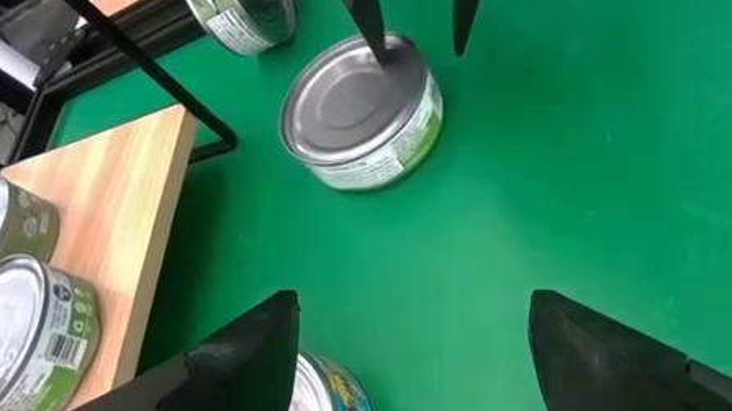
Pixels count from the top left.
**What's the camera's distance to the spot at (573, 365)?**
about 8.6 cm

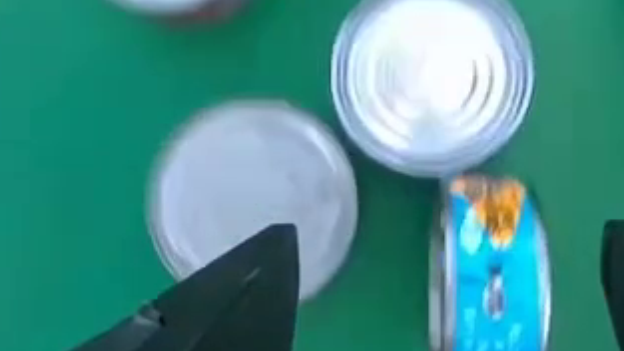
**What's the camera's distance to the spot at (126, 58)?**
about 31.3 cm

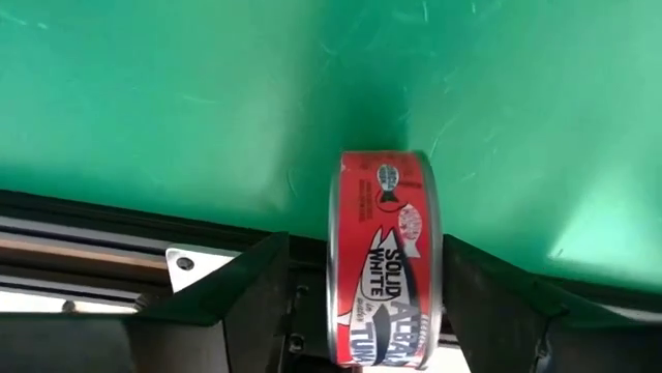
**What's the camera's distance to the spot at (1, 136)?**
about 14.9 cm

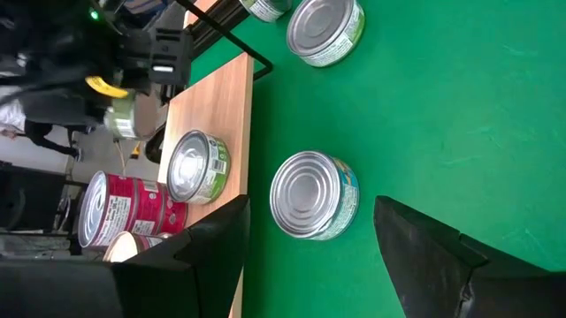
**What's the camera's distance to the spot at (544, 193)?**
about 18.1 cm

